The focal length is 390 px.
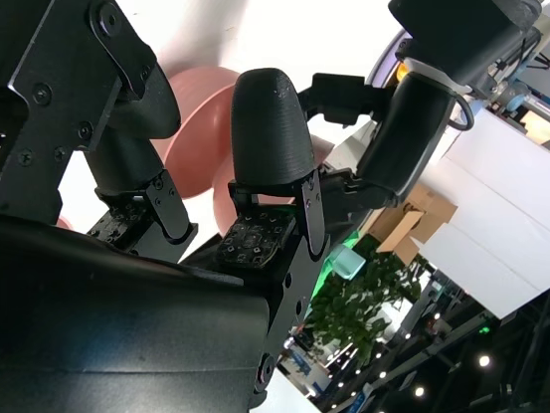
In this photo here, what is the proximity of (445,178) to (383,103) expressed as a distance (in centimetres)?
204.3

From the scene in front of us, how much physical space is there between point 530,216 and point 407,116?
82.75 inches

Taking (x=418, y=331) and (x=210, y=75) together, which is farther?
(x=418, y=331)

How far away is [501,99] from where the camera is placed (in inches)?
83.25

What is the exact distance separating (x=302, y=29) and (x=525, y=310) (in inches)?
170.65

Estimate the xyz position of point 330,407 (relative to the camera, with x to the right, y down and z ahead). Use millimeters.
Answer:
(629, 2270, 4417)

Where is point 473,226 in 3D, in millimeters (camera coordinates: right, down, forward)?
(1089, 109, 2125)

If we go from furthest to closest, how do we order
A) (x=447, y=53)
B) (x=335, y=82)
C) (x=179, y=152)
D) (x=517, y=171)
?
1. (x=517, y=171)
2. (x=179, y=152)
3. (x=335, y=82)
4. (x=447, y=53)

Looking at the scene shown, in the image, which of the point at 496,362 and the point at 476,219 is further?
the point at 496,362

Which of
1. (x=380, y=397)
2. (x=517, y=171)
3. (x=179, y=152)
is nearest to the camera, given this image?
(x=179, y=152)

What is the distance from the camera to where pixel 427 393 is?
164.47 inches

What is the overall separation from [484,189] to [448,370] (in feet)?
9.603

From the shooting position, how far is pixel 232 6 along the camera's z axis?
305 millimetres

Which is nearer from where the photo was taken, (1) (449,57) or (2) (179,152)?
(1) (449,57)

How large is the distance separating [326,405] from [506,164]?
3.508 metres

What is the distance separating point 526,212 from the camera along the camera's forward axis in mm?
1973

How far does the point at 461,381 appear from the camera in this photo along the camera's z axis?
395.9 centimetres

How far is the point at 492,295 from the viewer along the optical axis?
7.182 feet

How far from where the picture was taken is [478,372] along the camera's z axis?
3.827m

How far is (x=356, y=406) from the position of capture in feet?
14.249

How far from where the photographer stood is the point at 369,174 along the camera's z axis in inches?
10.71

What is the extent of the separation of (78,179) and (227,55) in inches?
6.34

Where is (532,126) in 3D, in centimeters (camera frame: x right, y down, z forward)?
(143.9, -44.5, 214.6)
